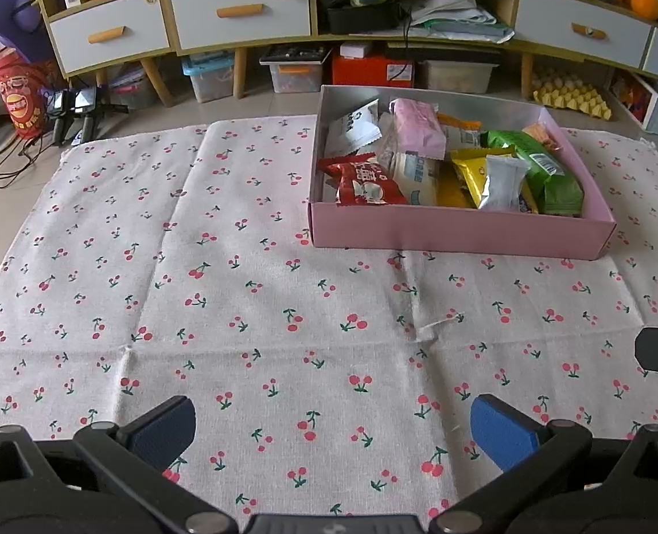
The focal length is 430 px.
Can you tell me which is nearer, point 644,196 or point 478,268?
point 478,268

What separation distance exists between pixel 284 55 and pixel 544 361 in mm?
1061

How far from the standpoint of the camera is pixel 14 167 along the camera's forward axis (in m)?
1.073

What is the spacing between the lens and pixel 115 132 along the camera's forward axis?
44.14 inches

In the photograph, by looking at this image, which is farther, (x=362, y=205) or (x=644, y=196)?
(x=644, y=196)

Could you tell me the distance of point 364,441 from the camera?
22.7cm

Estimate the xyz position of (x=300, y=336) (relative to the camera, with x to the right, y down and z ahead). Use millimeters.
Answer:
(-19, 45, 275)

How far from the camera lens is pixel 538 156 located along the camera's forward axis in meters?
0.337

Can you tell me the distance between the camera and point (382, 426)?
23.2 centimetres

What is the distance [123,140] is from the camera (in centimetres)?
45.6

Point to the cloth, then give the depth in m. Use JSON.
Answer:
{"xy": [245, 311], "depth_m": 0.291}

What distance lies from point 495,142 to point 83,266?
386 mm

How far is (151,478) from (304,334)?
20.9cm

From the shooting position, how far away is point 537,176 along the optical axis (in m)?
0.328

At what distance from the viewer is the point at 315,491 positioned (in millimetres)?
209

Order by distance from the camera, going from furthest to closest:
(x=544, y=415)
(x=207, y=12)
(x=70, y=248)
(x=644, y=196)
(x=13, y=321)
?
(x=207, y=12) → (x=644, y=196) → (x=70, y=248) → (x=13, y=321) → (x=544, y=415)

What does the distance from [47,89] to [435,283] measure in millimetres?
1396

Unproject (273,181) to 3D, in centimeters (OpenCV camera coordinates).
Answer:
(-5.1, -7.8, 38.5)
